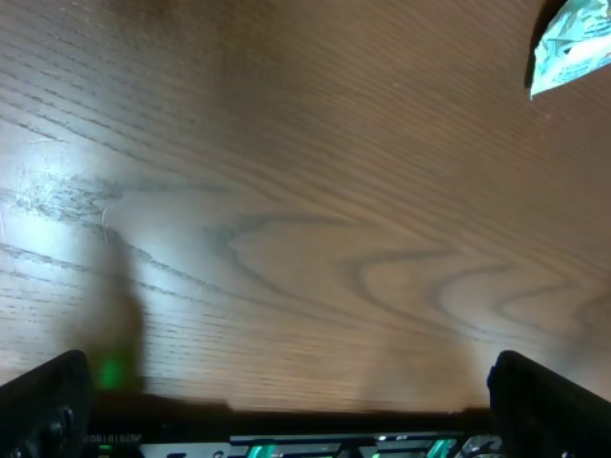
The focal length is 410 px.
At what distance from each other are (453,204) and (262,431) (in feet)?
0.863

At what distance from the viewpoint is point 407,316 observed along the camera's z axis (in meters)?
0.389

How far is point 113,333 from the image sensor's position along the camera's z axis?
28.1cm

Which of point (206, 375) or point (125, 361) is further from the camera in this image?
point (206, 375)

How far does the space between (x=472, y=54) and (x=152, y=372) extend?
325mm

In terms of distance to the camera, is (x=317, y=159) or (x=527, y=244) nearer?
(x=317, y=159)

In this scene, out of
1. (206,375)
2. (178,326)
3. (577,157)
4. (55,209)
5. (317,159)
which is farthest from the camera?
(577,157)

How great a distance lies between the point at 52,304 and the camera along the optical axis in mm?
254

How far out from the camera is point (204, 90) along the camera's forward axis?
229mm

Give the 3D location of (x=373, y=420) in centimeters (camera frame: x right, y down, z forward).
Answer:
(7.4, 20.9, 45.3)

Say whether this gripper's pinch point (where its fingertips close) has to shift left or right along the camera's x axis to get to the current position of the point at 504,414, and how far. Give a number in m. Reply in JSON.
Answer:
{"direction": "right", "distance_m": 0.047}

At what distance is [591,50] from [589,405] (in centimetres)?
31.4

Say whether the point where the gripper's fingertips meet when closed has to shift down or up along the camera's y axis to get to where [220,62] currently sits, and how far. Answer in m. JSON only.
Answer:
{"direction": "up", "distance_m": 0.126}

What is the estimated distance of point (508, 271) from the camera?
0.414m

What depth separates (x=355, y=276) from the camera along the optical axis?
34.0 cm

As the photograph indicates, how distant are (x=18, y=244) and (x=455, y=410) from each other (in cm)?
49.4

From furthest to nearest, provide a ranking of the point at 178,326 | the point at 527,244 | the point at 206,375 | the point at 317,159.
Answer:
the point at 527,244
the point at 206,375
the point at 178,326
the point at 317,159

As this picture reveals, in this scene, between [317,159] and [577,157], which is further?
[577,157]

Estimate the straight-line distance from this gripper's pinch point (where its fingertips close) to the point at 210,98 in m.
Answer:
0.181

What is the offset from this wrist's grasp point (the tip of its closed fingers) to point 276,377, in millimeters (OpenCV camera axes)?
(-20, 97, 269)

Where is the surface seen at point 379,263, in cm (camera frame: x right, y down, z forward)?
(6.1, 2.9, 34.4)

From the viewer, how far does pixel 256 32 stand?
0.739 feet

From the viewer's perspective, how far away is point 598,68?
32.9cm

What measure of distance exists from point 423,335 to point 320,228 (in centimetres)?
18.4

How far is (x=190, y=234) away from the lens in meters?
0.268

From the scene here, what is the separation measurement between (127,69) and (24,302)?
157 mm

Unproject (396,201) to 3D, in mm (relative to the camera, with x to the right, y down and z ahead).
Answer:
(69, -21, 319)
